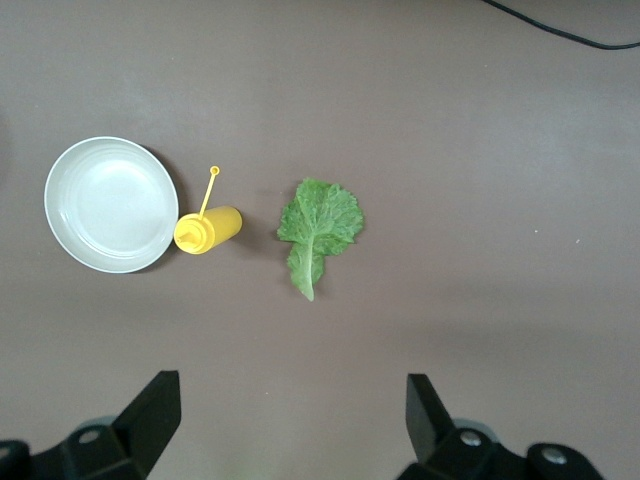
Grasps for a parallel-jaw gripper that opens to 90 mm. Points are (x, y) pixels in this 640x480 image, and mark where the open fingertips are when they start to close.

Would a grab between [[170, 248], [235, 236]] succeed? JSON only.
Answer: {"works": true}

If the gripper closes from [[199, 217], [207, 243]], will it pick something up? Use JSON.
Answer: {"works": false, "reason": "too_narrow"}

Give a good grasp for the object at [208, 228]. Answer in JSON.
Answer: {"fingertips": [[189, 205], [212, 257]]}

